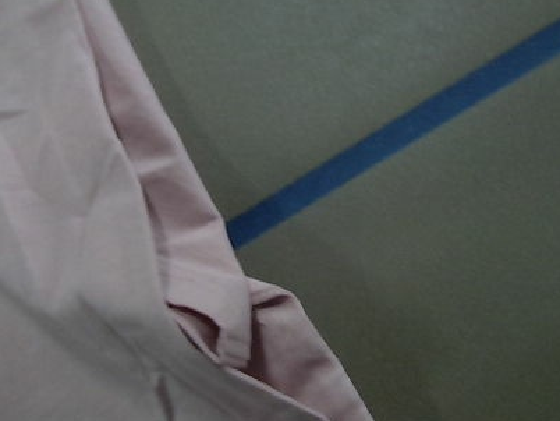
(1) Depth estimate for the surface at (x=401, y=417), please. I need it in inches. Reply in plain English.
Solution: It's roughly 7.4 inches from the lens.
(2) what is distance of the surface at (x=75, y=403) to the camera
I need it in inches. Reply in plain English.
Solution: Roughly 8.4 inches from the viewpoint.
(3) what is distance of the surface at (x=502, y=88) to the camera
I need it in inches. Reply in plain English.
Solution: About 8.0 inches from the camera.
(4) depth from camera for the surface at (x=368, y=131)
I need it in inches. Reply in plain English.
Solution: About 8.3 inches.
(5) Tell me the distance from the viewpoint to the surface at (x=31, y=325). I need it in inches. Reply in plain English.
Solution: About 8.8 inches from the camera.
(6) Is the surface at (x=362, y=43) nearer than 19 inches to the camera or not? Return a boolean.
Solution: True
(7) Find the distance between the surface at (x=403, y=195) and the camera. I need it in inches. Reply in plain English.
Solution: It's roughly 8.0 inches from the lens.
